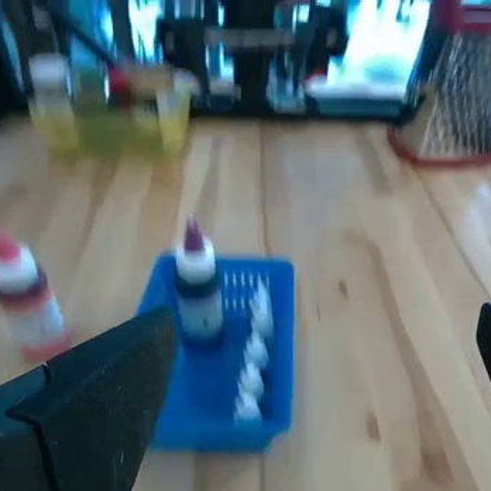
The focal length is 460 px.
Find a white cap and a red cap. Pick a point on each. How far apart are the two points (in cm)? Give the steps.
White cap: at (48, 64), depth ≈ 55.4 cm
Red cap: at (7, 249), depth ≈ 30.5 cm
Difference across the image ≈ 25.0 cm
Depth difference = 55.4 - 30.5 = 24.9 cm
Total distance = √(difference across the image² + depth difference²) = √(25.0² + 24.9²) = 35.3 cm
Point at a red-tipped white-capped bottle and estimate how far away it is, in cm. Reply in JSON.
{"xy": [23, 294], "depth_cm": 31.7}
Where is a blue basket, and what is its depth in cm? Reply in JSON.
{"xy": [195, 423], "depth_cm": 27.2}
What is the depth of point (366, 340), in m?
0.400
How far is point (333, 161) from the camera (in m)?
0.637
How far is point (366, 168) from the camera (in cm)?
62.8
